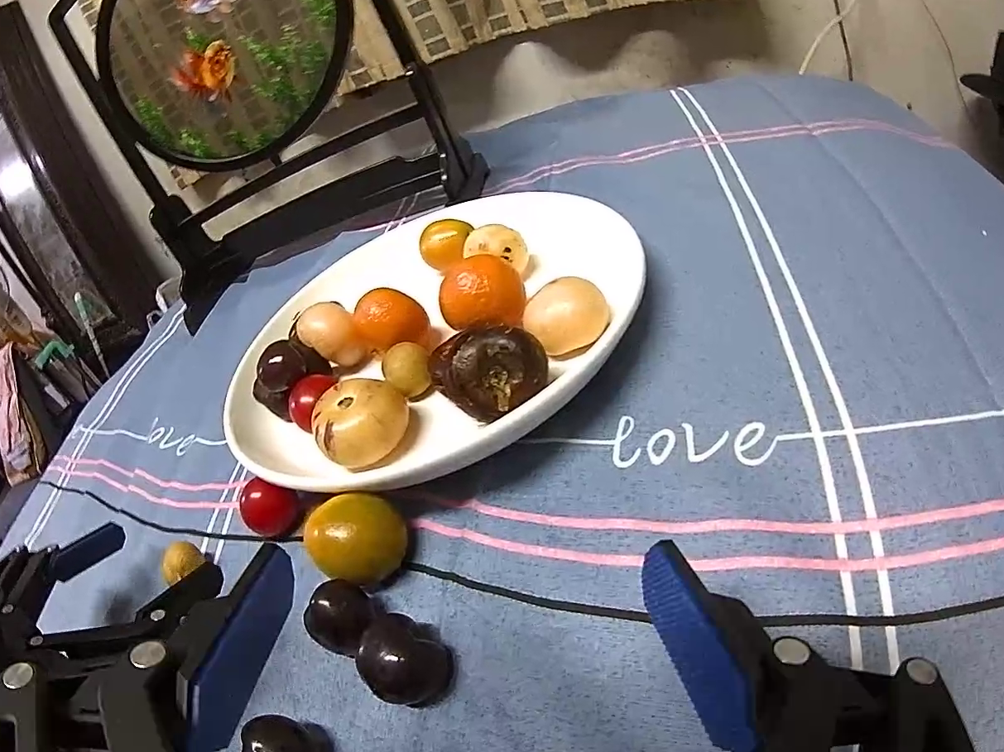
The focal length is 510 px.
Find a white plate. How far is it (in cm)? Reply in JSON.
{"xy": [576, 237], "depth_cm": 29.4}
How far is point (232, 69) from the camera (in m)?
0.368
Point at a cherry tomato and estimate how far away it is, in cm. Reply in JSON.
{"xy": [305, 393], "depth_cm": 25.8}
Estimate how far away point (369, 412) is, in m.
0.219
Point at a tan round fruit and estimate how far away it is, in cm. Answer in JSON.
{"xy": [360, 419], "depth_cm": 21.8}
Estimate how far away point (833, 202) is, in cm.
22.9
